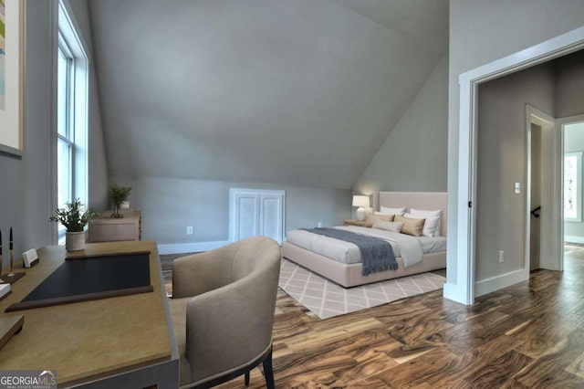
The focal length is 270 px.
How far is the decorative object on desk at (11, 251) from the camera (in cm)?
93.5
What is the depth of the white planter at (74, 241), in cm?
132.2
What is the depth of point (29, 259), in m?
1.047
